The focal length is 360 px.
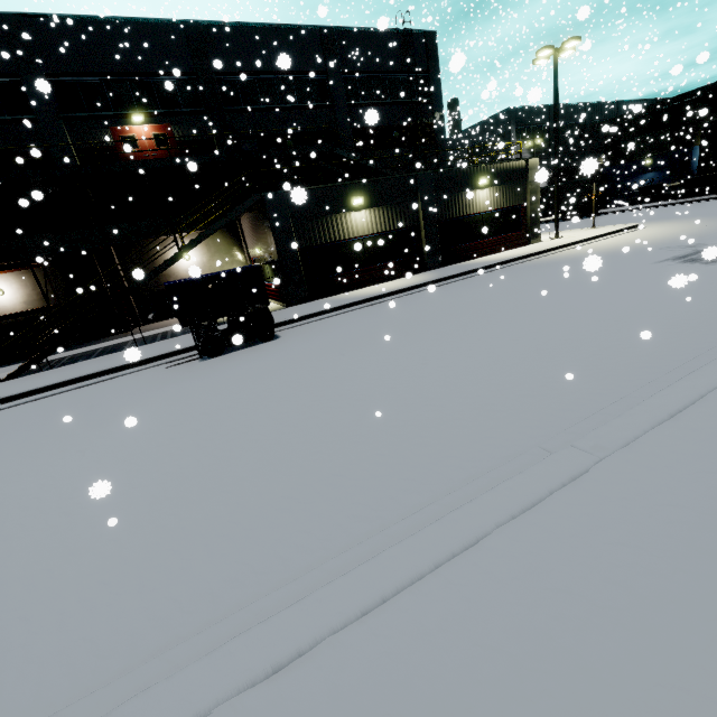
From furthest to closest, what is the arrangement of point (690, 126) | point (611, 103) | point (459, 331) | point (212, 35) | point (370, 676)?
point (611, 103)
point (690, 126)
point (212, 35)
point (459, 331)
point (370, 676)

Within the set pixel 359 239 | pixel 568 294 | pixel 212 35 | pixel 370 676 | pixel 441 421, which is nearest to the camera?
pixel 370 676

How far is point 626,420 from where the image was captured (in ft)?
13.0

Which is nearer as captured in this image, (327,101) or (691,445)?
(691,445)

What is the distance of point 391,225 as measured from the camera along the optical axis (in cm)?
1852

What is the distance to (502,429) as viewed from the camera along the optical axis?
4.75m

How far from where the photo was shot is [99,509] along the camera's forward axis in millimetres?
4777

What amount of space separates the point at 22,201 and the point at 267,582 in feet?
16.0

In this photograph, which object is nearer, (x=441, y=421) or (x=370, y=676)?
(x=370, y=676)

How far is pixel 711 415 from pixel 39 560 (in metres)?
7.56

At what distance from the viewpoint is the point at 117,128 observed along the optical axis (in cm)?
1903

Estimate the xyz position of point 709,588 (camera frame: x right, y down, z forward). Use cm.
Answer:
(221, 145, 225)

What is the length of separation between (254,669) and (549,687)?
1.74 m

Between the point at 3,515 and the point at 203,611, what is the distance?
417cm

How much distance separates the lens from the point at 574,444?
148 inches

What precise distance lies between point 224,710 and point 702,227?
82.1ft

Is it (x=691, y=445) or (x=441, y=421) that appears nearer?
(x=691, y=445)

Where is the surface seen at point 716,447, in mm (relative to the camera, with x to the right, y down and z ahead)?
(3372, 839, 3377)

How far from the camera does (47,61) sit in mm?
17406

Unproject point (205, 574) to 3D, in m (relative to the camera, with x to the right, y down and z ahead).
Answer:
(-1.46, 2.06, 3.43)

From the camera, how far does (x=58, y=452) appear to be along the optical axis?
677cm

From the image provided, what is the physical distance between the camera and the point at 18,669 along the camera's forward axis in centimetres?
288

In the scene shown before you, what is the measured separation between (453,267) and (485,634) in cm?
1862
